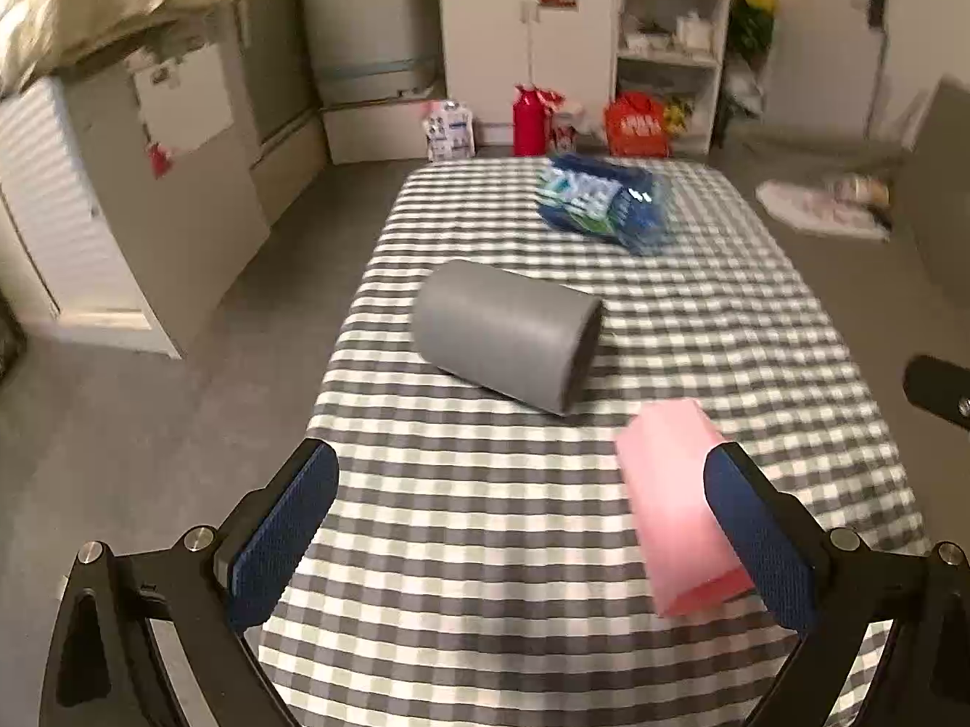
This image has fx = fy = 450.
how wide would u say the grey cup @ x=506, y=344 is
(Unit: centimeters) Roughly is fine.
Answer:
7 cm.
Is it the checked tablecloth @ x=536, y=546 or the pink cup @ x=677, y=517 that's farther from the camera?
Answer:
The checked tablecloth.
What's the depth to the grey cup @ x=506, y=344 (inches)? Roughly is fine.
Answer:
9 in.
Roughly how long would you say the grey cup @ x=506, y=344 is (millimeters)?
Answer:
118 mm.
